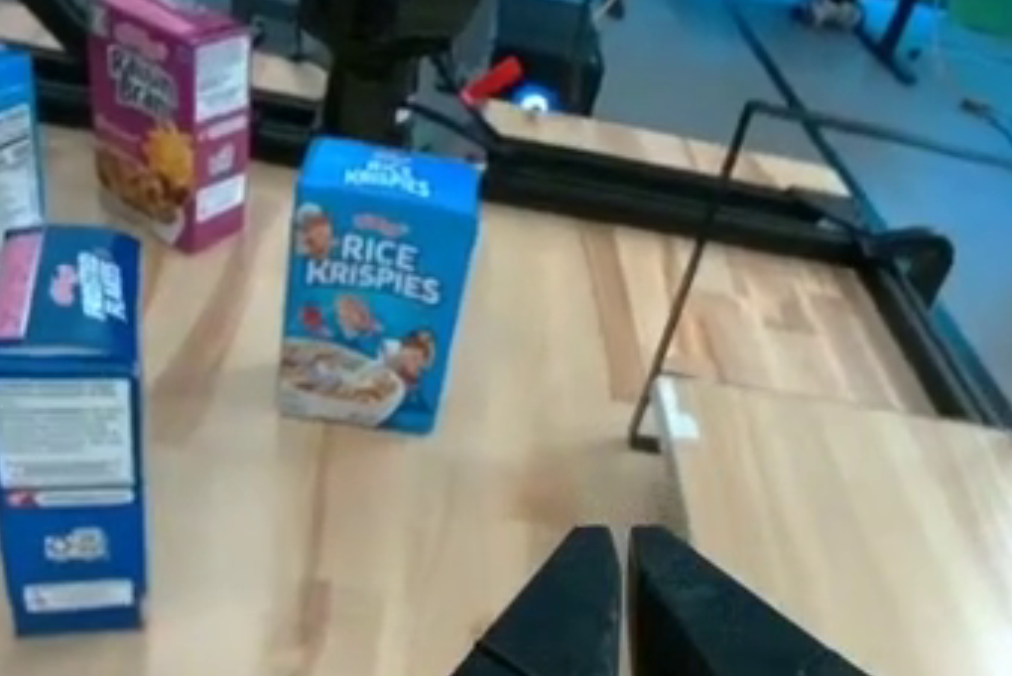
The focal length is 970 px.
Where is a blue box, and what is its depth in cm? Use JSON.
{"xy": [385, 224], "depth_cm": 38.9}
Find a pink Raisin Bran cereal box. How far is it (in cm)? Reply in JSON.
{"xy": [168, 46], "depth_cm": 46.8}
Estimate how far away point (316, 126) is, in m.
0.64
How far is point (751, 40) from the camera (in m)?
3.83
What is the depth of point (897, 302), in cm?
65.7
